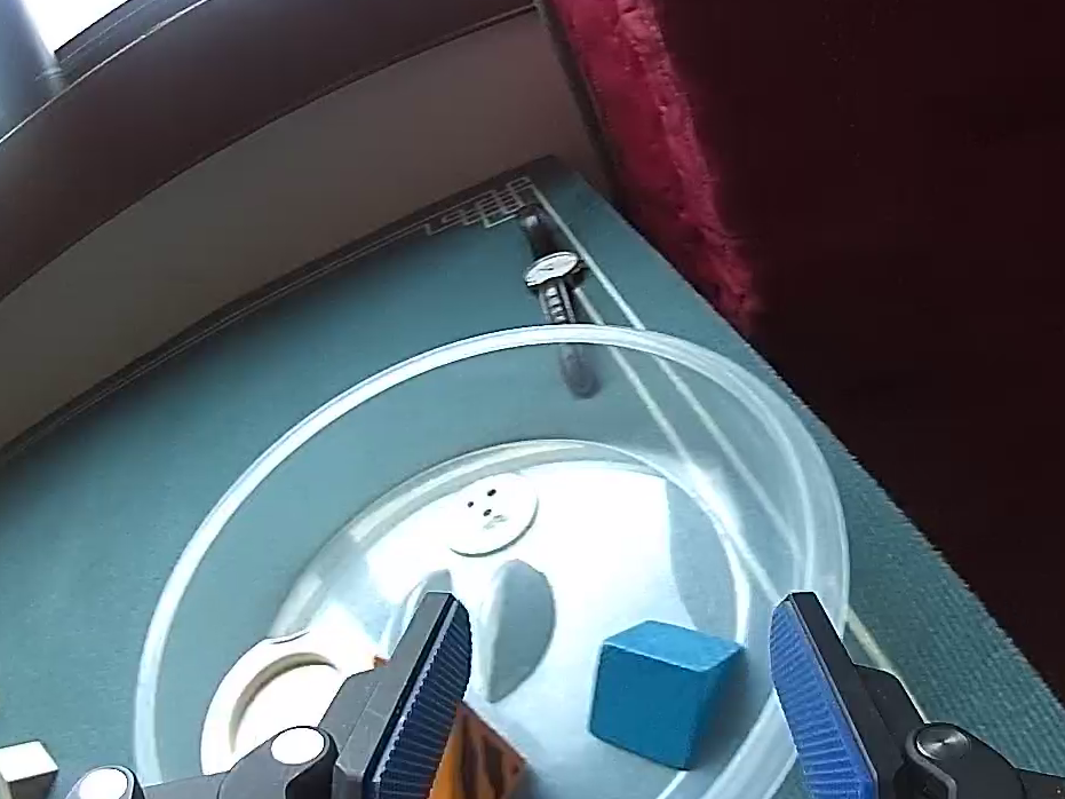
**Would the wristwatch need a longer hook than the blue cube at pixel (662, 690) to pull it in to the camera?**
yes

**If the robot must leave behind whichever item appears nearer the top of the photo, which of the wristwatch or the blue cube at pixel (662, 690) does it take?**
the blue cube

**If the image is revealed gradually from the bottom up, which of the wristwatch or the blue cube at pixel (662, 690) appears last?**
the wristwatch

